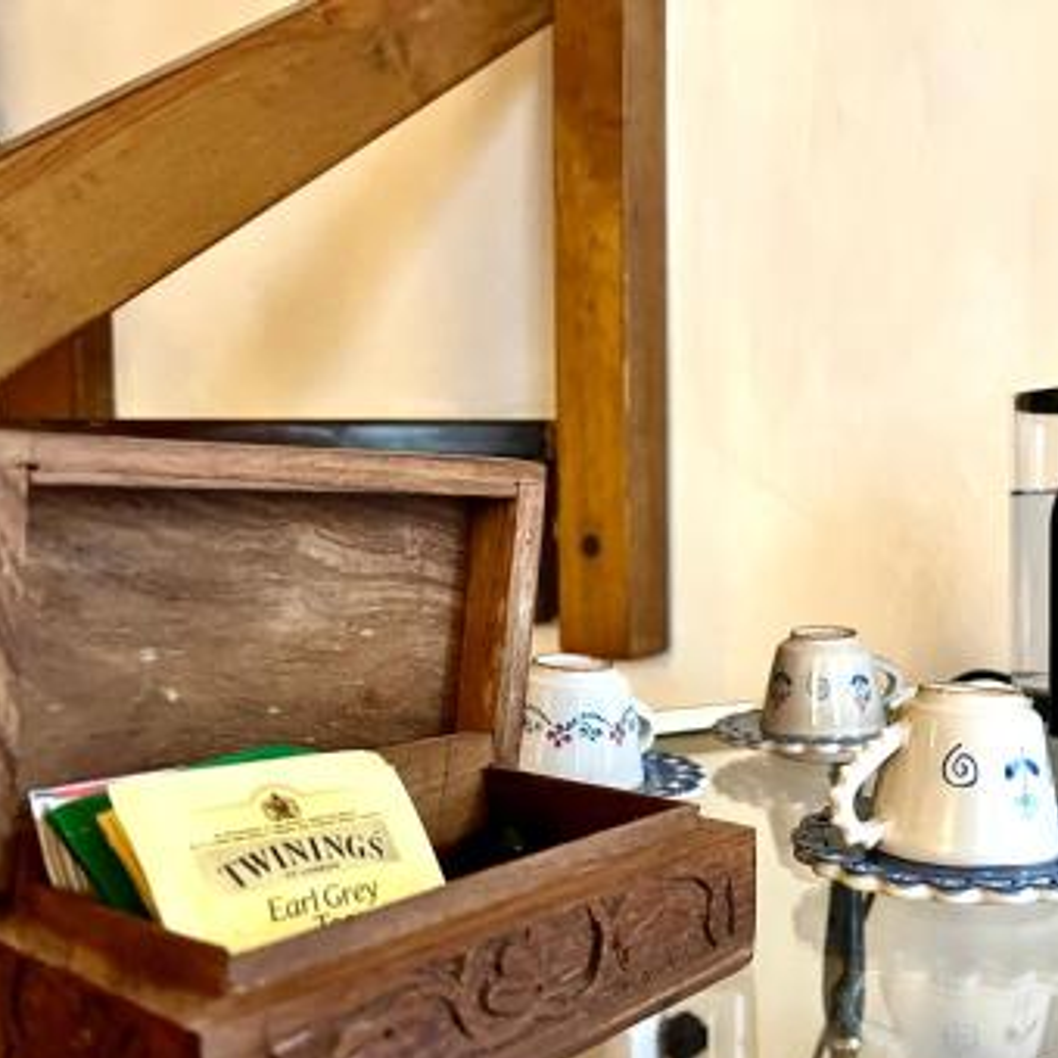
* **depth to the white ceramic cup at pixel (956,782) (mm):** 638
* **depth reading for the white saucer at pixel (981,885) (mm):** 617
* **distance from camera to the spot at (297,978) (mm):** 454
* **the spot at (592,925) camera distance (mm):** 520
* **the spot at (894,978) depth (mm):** 595
